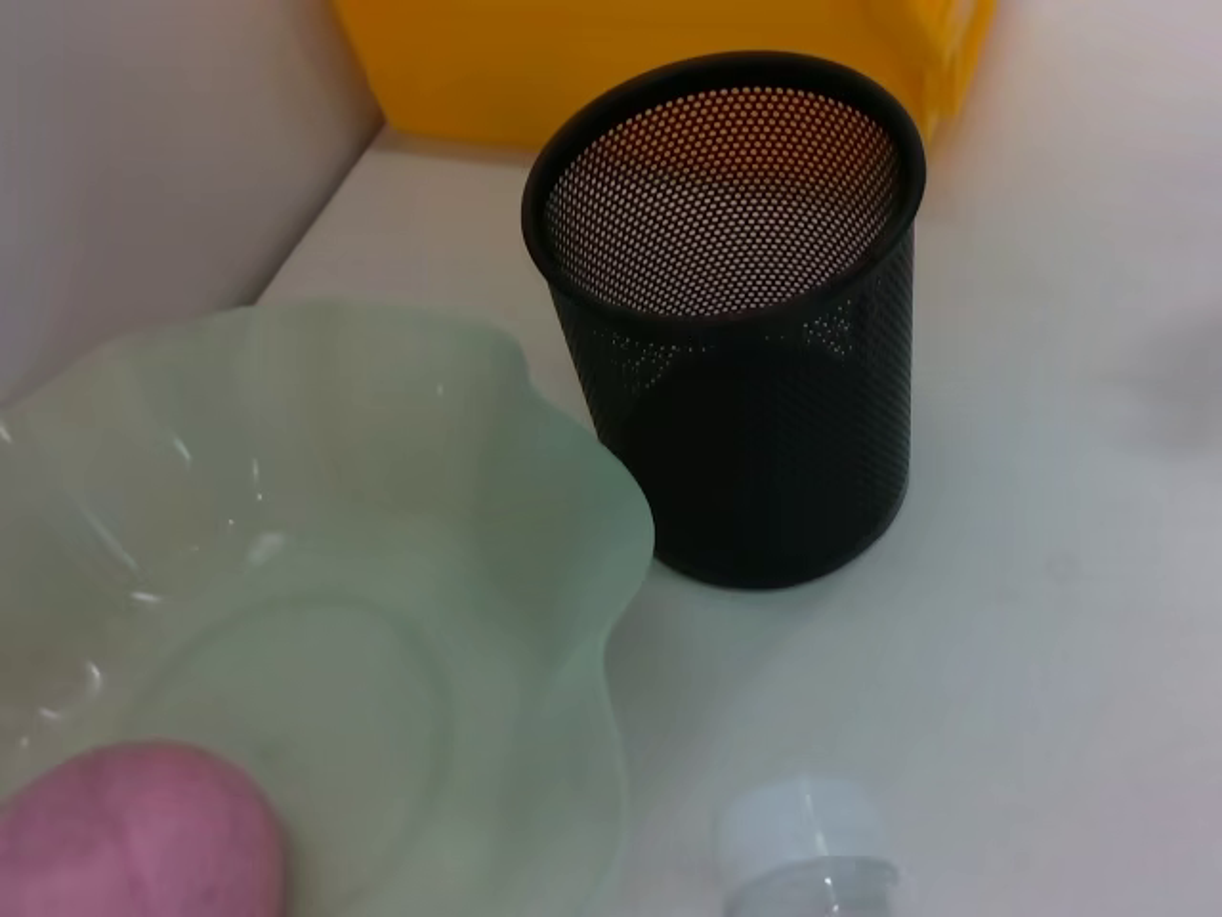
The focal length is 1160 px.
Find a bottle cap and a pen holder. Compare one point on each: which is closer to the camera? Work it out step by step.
Bottle cap: pixel (814, 843), depth ≈ 25.8 cm
Pen holder: pixel (734, 325), depth ≈ 21.9 cm
Compare the depths: 21.9 < 25.8
Closer: pen holder
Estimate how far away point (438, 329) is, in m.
0.311
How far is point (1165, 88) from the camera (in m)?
0.379
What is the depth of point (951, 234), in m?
0.360
